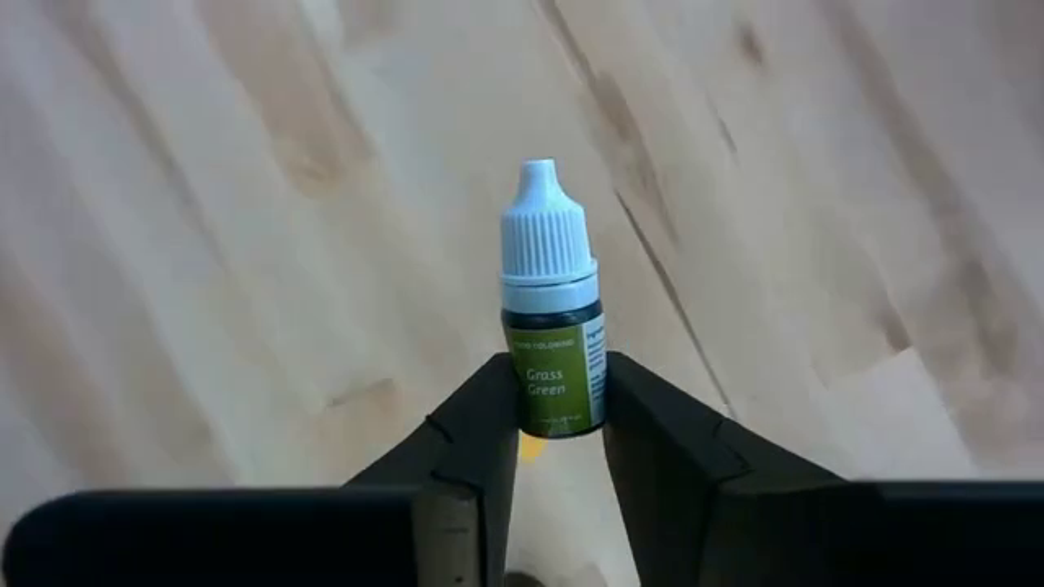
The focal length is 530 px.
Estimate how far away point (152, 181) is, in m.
0.249
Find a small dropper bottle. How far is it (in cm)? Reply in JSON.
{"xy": [552, 317], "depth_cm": 9.0}
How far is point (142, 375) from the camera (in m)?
0.253
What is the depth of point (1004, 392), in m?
0.238
